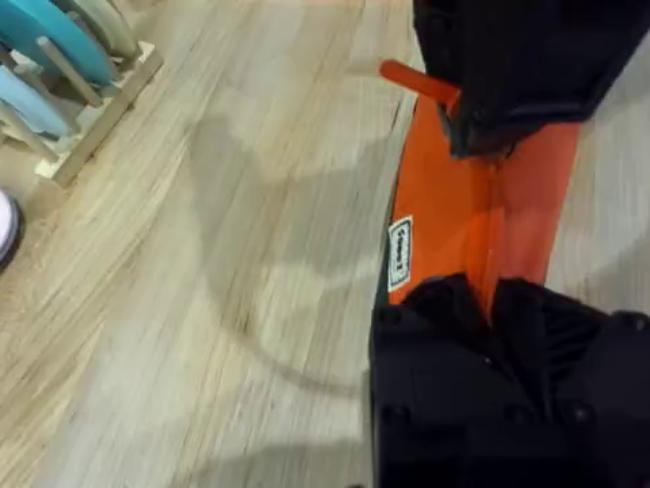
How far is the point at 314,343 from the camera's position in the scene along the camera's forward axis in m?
0.281

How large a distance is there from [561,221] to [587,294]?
0.160ft

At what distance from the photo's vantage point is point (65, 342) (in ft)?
0.980

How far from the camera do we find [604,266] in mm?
281

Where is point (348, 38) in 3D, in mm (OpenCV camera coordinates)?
(19, -159, 384)

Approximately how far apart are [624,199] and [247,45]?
0.969 ft

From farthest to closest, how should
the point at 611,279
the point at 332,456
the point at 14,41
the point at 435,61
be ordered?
1. the point at 14,41
2. the point at 611,279
3. the point at 332,456
4. the point at 435,61

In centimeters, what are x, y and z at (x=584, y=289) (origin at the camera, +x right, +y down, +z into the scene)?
(15.1, 2.6, 27.6)

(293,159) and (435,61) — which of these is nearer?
(435,61)

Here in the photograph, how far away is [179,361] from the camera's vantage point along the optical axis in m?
0.286

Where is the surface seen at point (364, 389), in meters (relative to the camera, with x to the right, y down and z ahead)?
(0.022, 0.079, 0.266)

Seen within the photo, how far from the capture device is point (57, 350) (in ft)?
0.974

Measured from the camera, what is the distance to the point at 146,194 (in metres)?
0.339

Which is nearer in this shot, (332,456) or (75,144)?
(332,456)

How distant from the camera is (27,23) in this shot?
30.2 cm

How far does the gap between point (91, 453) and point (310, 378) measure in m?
0.121

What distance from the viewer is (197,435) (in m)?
0.266

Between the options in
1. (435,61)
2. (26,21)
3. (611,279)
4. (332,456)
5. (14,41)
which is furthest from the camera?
(14,41)

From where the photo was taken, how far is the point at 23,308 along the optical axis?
312mm

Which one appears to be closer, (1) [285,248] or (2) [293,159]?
(1) [285,248]

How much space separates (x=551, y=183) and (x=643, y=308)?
0.104 metres

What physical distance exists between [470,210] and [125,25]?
0.893 ft

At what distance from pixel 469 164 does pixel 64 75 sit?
10.73 inches
